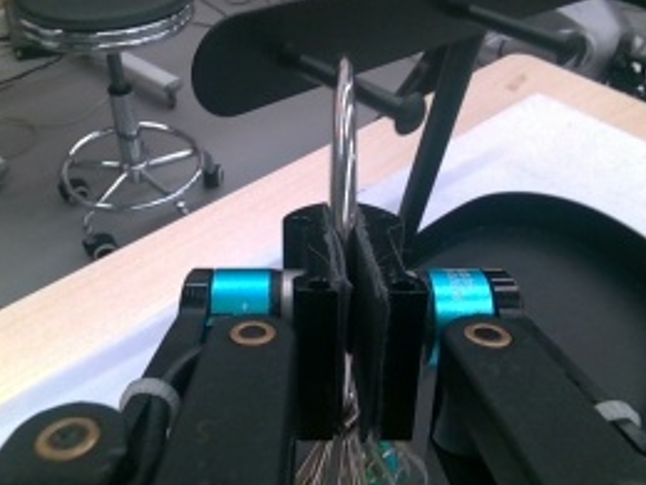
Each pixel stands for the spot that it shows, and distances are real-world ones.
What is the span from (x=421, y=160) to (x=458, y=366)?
6.98 inches

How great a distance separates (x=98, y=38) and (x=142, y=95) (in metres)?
0.84

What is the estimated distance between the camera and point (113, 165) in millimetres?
1295

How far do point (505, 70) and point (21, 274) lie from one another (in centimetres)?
98.3

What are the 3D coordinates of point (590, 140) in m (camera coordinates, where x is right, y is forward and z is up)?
(0.227, 0.472, 0.087)

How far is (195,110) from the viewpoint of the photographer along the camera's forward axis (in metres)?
1.57

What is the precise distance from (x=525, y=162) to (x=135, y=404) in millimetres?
426

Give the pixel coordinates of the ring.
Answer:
[341, 145]

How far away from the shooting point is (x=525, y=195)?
35.3 centimetres

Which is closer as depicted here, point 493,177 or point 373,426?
point 373,426

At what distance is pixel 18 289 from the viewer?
104.3 cm

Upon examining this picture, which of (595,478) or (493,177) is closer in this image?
(595,478)

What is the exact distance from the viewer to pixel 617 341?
312mm

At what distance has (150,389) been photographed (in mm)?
68

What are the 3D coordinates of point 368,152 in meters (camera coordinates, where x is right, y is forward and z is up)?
(0.036, 0.435, 0.072)

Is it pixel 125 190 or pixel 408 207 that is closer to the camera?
pixel 408 207

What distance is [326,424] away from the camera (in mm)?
88

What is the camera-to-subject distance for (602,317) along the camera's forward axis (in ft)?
1.07
